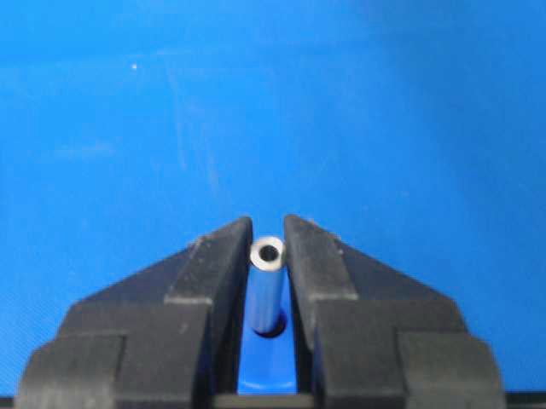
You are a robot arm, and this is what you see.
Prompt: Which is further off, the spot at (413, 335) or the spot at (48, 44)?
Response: It's the spot at (48, 44).

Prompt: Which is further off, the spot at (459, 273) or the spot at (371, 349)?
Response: It's the spot at (459, 273).

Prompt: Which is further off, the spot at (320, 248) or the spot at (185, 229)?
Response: It's the spot at (185, 229).

